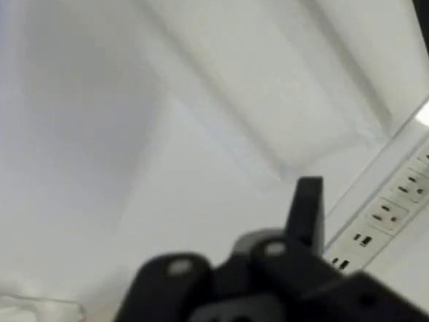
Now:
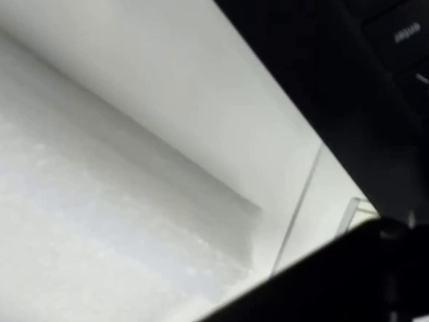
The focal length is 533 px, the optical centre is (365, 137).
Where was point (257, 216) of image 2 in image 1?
[393, 117]
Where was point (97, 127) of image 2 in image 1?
[349, 59]
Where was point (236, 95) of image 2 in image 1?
[407, 60]
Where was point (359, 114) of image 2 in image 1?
out of view
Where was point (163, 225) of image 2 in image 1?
[366, 106]
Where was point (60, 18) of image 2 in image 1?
[352, 12]
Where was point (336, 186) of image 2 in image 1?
out of view
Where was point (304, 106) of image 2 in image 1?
out of view
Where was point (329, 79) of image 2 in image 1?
out of view
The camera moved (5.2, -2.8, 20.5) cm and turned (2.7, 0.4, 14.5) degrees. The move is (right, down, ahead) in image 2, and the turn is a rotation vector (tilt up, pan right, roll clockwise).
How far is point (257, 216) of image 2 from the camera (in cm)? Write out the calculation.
Same point in image 1: (393, 117)
Lens distortion: small
Without the rotation = (393, 117) rotated by (-2.7, -0.4, -14.5) degrees = (387, 136)
Disparity in x = 387 - 257 = 130 px
Pixels from centre = 387 - 365 = 22 px
Depth = (focal length * move right - pixels from centre * move ahead) / disparity = (533 * 5.2 - 22 * 20.5) / 130 = (2771.6 - 451) / 130 = 2320.6 / 130 = 17.9 cm
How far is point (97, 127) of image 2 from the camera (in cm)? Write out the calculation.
Same point in image 1: (349, 59)
Lens distortion: small
Without the rotation = (349, 59) rotated by (-2.7, -0.4, -14.5) degrees = (330, 91)
Disparity in x = 330 - 97 = 233 px
Pixels from centre = 330 - 365 = -35 px
Depth = (focal length * move right - pixels from centre * move ahead) / disparity = (533 * 5.2 - (-35) * 20.5) / 233 = (2771.6 - (-717.5)) / 233 = 3489.1 / 233 = 15.0 cm
